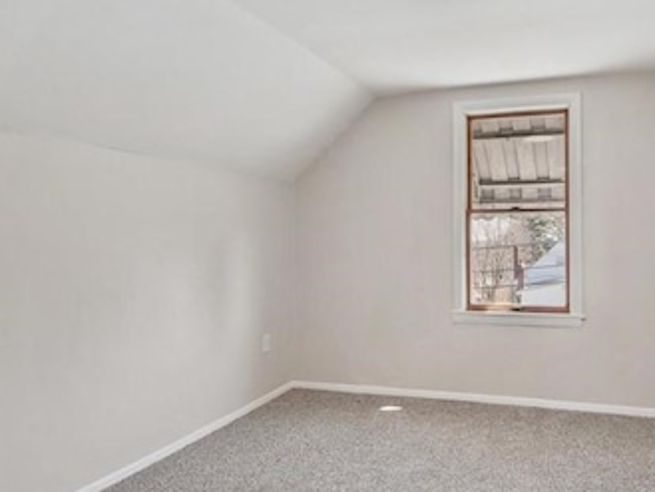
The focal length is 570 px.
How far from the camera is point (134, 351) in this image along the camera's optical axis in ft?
10.6

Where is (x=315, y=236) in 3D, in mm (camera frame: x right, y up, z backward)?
(-62, 79, -4621)

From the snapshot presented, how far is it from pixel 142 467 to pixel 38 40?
2152 millimetres

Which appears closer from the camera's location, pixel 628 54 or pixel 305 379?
pixel 628 54

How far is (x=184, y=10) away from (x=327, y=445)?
94.9 inches

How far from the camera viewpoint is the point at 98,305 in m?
3.03

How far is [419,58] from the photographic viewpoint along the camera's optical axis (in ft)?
11.1

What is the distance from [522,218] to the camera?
401 cm

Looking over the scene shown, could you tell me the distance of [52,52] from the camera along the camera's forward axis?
2392mm

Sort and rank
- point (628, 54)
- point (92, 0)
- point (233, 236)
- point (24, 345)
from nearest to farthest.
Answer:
point (92, 0) < point (24, 345) < point (628, 54) < point (233, 236)

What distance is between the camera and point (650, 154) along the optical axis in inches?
138

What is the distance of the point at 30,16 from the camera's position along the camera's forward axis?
2205 mm

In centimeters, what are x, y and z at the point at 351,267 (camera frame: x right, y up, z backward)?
(22, -17, -448)

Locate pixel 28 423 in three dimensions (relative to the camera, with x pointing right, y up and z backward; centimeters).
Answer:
(-125, -76, -270)

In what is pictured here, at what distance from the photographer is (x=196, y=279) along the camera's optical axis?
145 inches

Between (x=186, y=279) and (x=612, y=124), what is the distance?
2.95 meters

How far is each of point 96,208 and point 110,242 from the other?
185 millimetres

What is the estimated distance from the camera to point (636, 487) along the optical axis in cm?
255

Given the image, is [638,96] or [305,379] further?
[305,379]

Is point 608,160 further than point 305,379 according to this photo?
No

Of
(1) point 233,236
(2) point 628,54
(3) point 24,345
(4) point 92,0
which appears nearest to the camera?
(4) point 92,0

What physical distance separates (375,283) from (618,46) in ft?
7.74

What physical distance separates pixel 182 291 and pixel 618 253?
2824 mm
